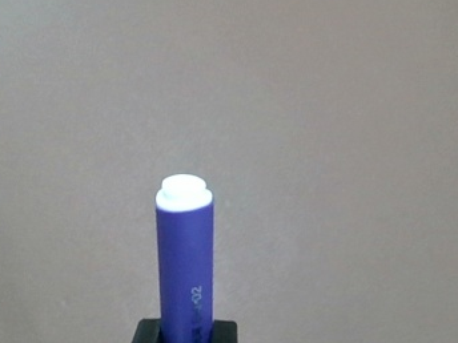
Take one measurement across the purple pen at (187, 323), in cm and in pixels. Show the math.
Real size ≈ 1.4 cm
Endpoints: (161, 323), (212, 323)
Size in the image = 212 − 161 = 51 px
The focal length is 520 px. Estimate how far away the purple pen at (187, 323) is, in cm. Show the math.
Depth = focal length × real size / size in the image = 520 × 1.4 / 51 = 14.3 cm
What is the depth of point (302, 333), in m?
0.30
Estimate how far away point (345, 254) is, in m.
0.33
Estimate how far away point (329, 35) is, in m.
0.41
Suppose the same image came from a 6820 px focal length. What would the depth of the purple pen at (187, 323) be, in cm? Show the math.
Depth = focal length × real size / size in the image = 6820 × 1.4 / 51 = 187.2 cm
